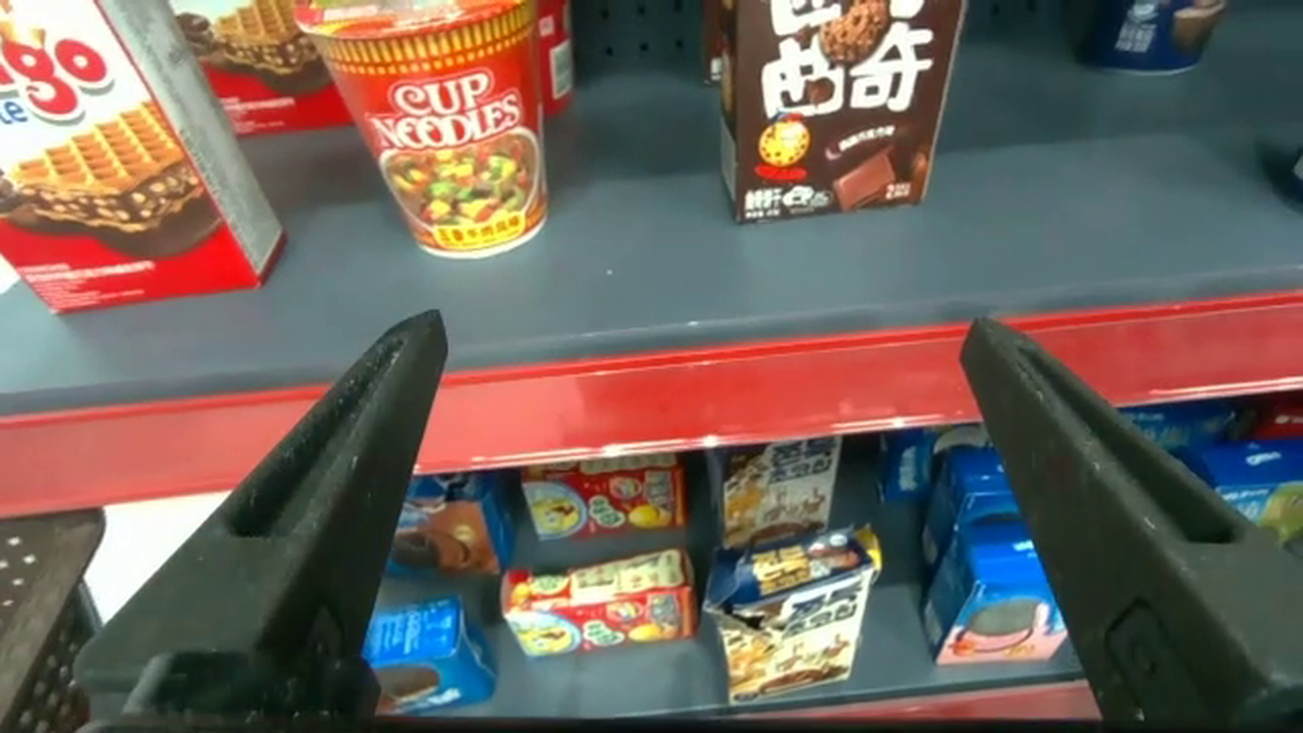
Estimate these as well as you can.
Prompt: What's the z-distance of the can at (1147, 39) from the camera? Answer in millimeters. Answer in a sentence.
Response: The can at (1147, 39) sits 399 mm from the camera.

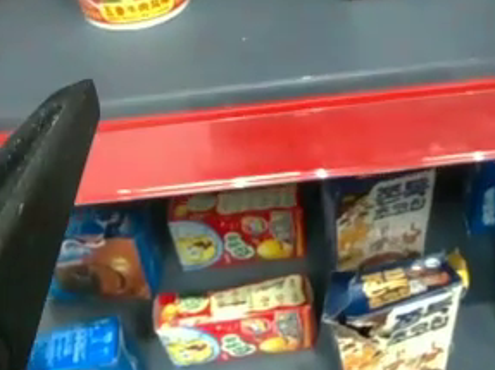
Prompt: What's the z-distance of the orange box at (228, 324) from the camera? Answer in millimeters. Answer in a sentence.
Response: The orange box at (228, 324) sits 572 mm from the camera.

